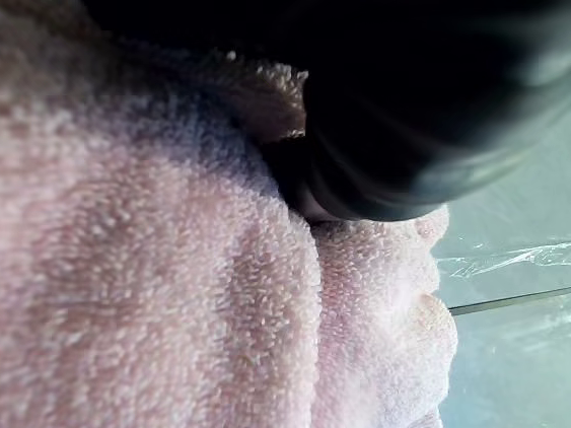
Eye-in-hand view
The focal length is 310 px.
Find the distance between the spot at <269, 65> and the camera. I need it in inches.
~3.0 in
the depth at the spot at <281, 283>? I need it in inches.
~2.8 in
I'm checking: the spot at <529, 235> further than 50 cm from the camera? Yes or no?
no
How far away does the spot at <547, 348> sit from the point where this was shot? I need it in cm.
~24.5 cm
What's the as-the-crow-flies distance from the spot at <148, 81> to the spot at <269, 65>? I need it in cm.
~3.0 cm
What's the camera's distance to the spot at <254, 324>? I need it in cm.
~7.2 cm
